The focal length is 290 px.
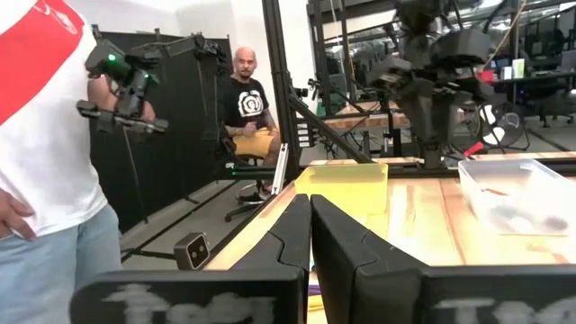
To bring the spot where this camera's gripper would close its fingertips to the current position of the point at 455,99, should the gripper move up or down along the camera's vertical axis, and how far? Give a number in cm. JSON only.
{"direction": "up", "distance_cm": 10.7}

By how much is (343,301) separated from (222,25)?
4245 millimetres

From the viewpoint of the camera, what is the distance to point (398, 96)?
410 millimetres

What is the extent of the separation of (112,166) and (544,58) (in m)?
5.033

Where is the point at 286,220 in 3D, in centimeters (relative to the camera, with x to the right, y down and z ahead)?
(0.0, 1.6, 8.3)

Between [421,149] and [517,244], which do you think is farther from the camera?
[421,149]

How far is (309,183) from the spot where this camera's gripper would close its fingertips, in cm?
55.3

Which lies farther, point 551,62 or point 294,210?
point 551,62

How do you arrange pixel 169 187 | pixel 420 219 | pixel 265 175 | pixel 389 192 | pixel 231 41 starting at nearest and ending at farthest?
pixel 420 219 → pixel 389 192 → pixel 265 175 → pixel 169 187 → pixel 231 41

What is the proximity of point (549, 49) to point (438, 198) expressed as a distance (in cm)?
429.5

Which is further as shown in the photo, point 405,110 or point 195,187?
point 195,187

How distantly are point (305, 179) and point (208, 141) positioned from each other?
41.8cm

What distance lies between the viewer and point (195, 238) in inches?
18.59

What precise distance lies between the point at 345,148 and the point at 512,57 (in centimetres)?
396.1

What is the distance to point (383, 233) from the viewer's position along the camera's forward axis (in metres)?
0.499

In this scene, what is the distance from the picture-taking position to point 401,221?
52.9 cm

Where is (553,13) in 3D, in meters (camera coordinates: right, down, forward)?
(3.140, -1.748, 3.413)

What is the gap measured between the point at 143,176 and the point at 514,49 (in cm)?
455.4

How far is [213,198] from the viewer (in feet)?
11.571

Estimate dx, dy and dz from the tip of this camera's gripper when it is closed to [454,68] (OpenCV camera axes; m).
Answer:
(0.219, -0.147, 0.287)

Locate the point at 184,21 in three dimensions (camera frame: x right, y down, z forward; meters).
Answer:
(-1.246, -1.729, 3.547)

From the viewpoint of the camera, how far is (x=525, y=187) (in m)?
0.577

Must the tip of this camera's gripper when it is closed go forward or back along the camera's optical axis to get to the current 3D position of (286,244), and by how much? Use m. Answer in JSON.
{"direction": "back", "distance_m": 0.041}

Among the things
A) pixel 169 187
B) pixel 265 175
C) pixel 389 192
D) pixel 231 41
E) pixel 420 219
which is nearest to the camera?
pixel 420 219

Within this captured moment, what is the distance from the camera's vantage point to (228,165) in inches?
38.50

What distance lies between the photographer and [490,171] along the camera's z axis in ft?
2.008

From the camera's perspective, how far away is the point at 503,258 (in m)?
0.391
